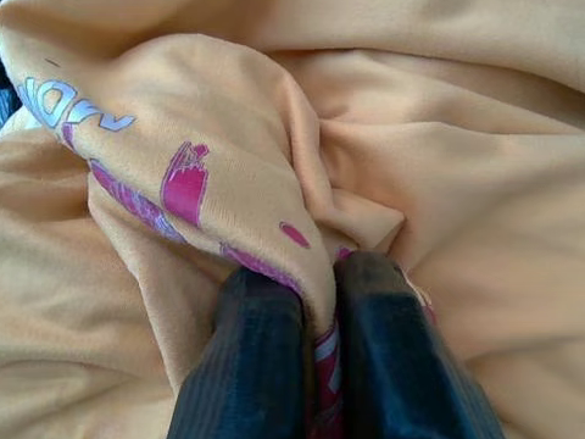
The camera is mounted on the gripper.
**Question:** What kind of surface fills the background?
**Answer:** Wrinkled peach-orange fabric

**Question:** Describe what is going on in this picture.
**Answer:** Two dark gripper fingers are pinching a fold of soft, peach-orange fabric. The fabric is wrinkled and fills most of the view, with pink printed patches and some silvery lettering on the left side.

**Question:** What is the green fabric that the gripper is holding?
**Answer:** The fabric is peach-orange, not green.

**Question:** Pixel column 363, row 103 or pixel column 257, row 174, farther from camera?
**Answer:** Pixel column 363, row 103.

